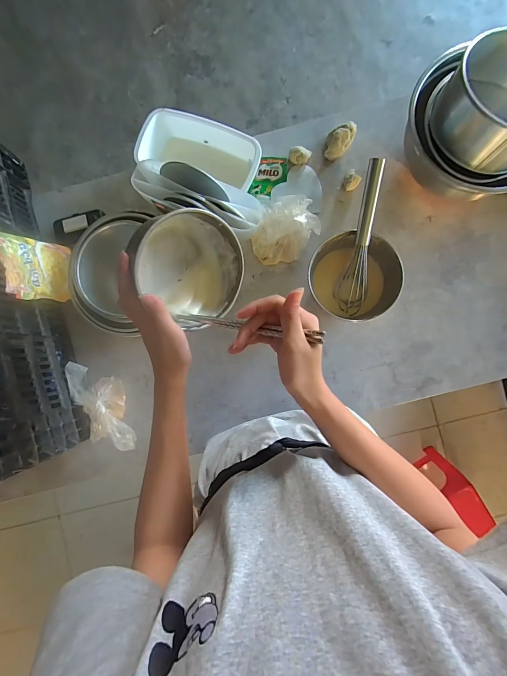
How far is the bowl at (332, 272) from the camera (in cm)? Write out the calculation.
Edges: (307, 275), (404, 275)
Physical size ≈ 17.8 cm
Size in the image = 404 - 307 = 97 px
Focal length ≈ 300 px
Distance = focal length · physical size / size in the image = 300 · 17.8 / 97 = 55.1 cm
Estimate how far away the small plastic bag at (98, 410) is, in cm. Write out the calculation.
Edges: (68, 362), (133, 448)
Physical size ≈ 20.3 cm
Size in the image = √((133 - 68)² + (448 - 362)²) = 108 px
Distance = focal length · physical size / size in the image = 300 · 20.3 / 108 = 56.4 cm
